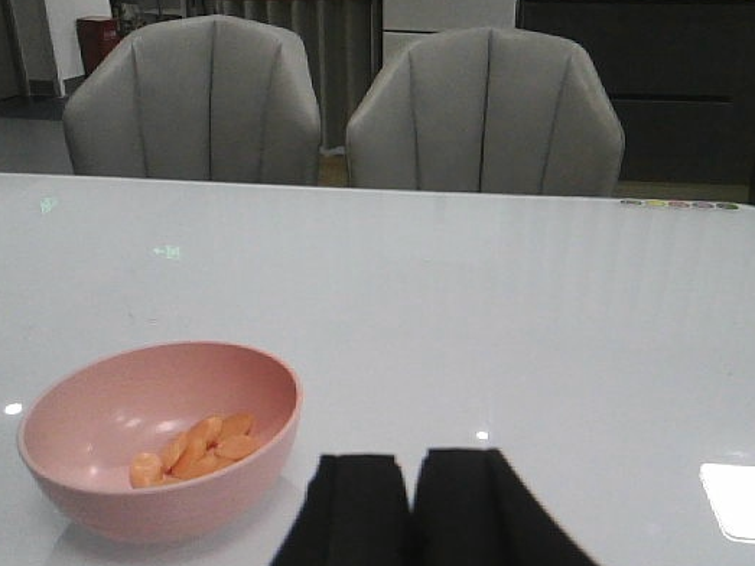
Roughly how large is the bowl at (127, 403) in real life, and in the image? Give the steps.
Real size ≈ 12.2 cm
Opposite edges: (18, 442), (292, 442)
Apparent size = 292 − 18 = 274 px
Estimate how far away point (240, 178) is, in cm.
140.1
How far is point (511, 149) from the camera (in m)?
1.30
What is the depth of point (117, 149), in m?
1.35
